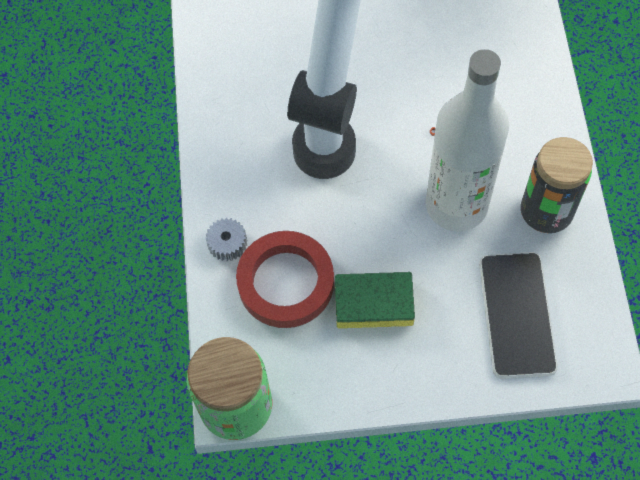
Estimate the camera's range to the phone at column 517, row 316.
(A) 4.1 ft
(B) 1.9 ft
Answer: (A) 4.1 ft
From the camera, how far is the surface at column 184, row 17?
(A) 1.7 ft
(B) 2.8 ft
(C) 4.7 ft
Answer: (C) 4.7 ft
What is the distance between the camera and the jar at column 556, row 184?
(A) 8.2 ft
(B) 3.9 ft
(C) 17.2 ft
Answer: (B) 3.9 ft
